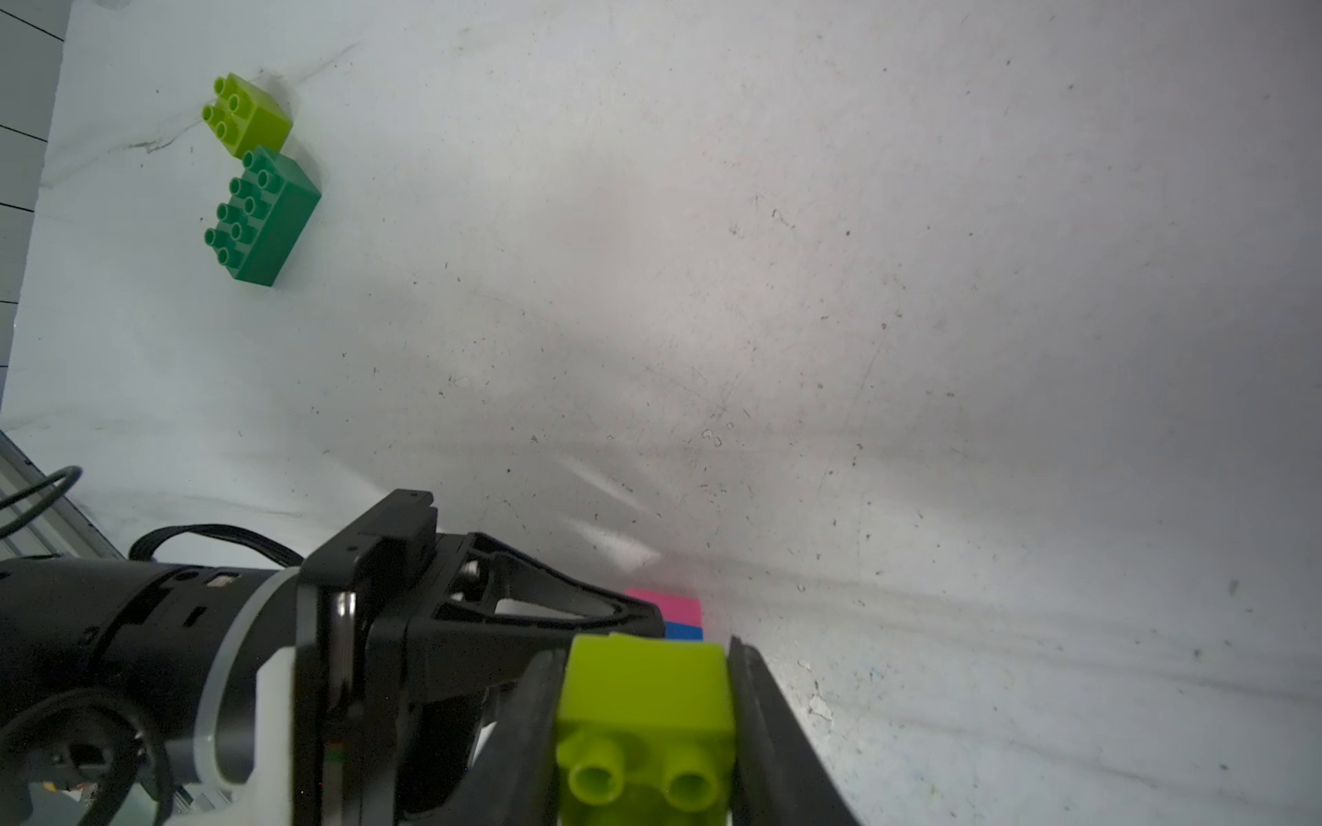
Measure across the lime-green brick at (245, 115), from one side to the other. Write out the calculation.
Actual size: about 3.5 cm
Edges: (219, 139), (269, 96)
Size in pixels = sqrt((269 - 219)^2 + (139 - 96)^2) = 66 px
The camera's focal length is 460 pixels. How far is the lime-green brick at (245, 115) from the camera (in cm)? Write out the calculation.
Distance from the camera = focal length * actual size / size in pixels = 460 * 3.5 / 66 = 24.4 cm
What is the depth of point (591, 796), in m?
0.072
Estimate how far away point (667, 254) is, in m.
0.194
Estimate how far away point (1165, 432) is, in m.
0.143
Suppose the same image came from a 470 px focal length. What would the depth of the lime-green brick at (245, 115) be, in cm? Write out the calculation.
Distance from the camera = focal length * actual size / size in pixels = 470 * 3.5 / 66 = 24.9 cm
